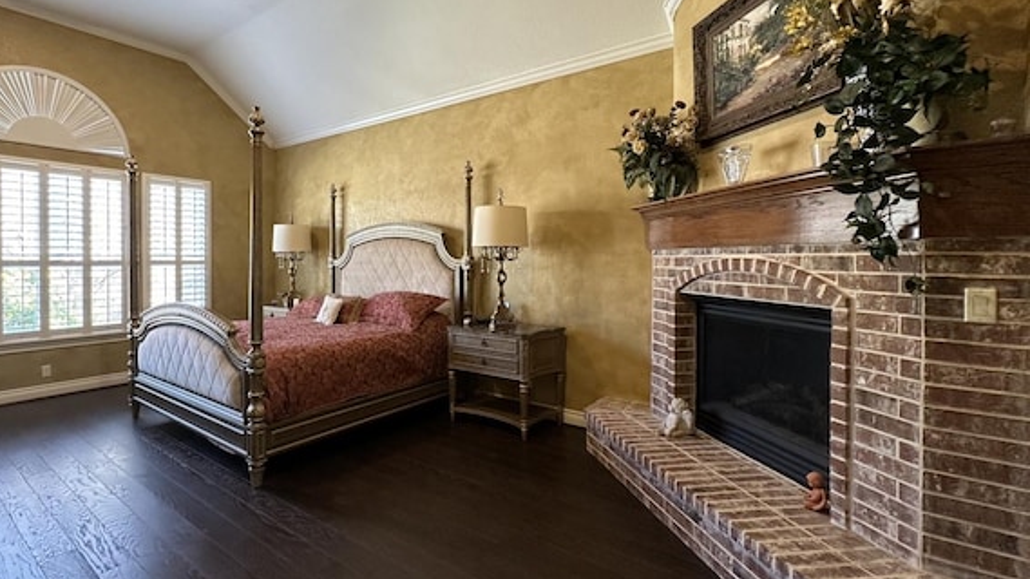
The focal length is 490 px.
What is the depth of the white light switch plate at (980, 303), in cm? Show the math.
Edge pixels: (980, 286), (980, 324)
Actual span ≈ 11.6 cm
Span in pixels = 324 - 286 = 38 px
Distance from the camera = focal length · actual span / span in pixels = 490 · 11.6 / 38 = 149.6 cm
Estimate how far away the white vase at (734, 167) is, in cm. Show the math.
Edge pixels: (734, 144), (734, 184)
Actual span ≈ 19.5 cm
Span in pixels = 184 - 144 = 40 px
Distance from the camera = focal length · actual span / span in pixels = 490 · 19.5 / 40 = 238.9 cm
